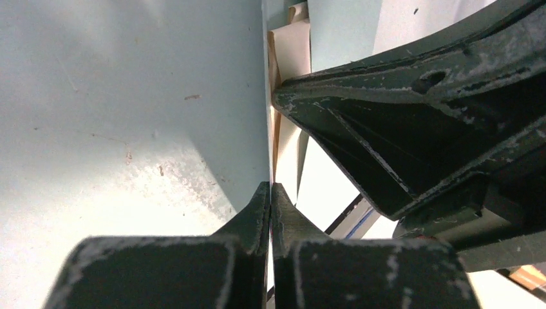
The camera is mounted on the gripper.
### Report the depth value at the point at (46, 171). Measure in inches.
3.8 inches.

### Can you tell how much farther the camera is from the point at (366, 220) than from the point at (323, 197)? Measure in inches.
5.5 inches.

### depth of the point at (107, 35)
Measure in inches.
3.5 inches.

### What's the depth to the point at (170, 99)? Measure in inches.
4.5 inches.

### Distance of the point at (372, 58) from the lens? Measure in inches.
4.3 inches.

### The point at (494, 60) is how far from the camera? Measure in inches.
2.5 inches.

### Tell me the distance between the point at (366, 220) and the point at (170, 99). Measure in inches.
14.6 inches.

